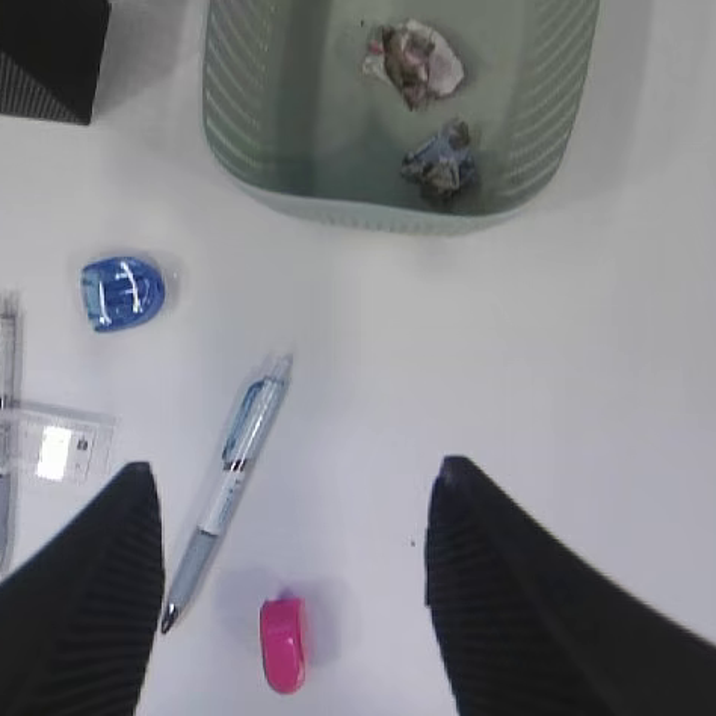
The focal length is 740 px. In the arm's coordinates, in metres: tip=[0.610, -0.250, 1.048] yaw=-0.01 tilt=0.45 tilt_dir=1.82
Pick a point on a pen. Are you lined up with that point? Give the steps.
Pen: pixel (265, 398)
Where the gripper would land: (342, 378)
Offset right in the picture: about -0.039 m
Offset up in the picture: about -0.009 m
Picture right, in the arm's axes = (cos(yaw), sin(yaw)) = (cos(-0.01), sin(-0.01)) = (1.000, -0.010)
Picture up, in the arm's axes = (-sin(yaw), cos(yaw)) = (0.010, 1.000)
Move = offset right * picture right + offset up * picture up = -0.039 * (1.000, -0.010) + (-0.009) * (0.010, 1.000) = (-0.039, -0.009) m
Goal = tip + move = (0.610, -0.250) + (-0.039, -0.009) = (0.571, -0.259) m
Length of the move = sqrt((-0.039)^2 + (-0.009)^2) = 0.040 m
Lined up (within 0.02 m)? 0.040 >= 0.02, so no
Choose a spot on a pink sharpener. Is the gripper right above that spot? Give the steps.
Pink sharpener: pixel (281, 617)
Where the gripper would land: (342, 378)
Offset right in the picture: about -0.028 m
Offset up in the picture: about -0.107 m
Picture right, in the arm's axes = (cos(yaw), sin(yaw)) = (cos(-0.01), sin(-0.01)) = (1.000, -0.010)
Picture up, in the arm's axes = (-sin(yaw), cos(yaw)) = (0.010, 1.000)
Move = offset right * picture right + offset up * picture up = -0.028 * (1.000, -0.010) + (-0.107) * (0.010, 1.000) = (-0.029, -0.107) m
Goal = tip + move = (0.610, -0.250) + (-0.029, -0.107) = (0.581, -0.357) m
Length of the move = sqrt((-0.029)^2 + (-0.107)^2) = 0.111 m
Lined up (within 0.02 m)? 0.111 >= 0.02, so no
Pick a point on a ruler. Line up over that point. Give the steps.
Ruler: pixel (62, 444)
Where the gripper would land: (342, 378)
Offset right in the picture: about -0.147 m
Offset up in the picture: about -0.034 m
Picture right, in the arm's axes = (cos(yaw), sin(yaw)) = (cos(-0.01), sin(-0.01)) = (1.000, -0.010)
Picture up, in the arm's axes = (-sin(yaw), cos(yaw)) = (0.010, 1.000)
Move = offset right * picture right + offset up * picture up = -0.147 * (1.000, -0.010) + (-0.034) * (0.010, 1.000) = (-0.147, -0.033) m
Goal = tip + move = (0.610, -0.250) + (-0.147, -0.033) = (0.463, -0.283) m
Length of the move = sqrt((-0.147)^2 + (-0.033)^2) = 0.151 m
Lined up to begin with (within 0.02 m)? 0.151 >= 0.02, so no
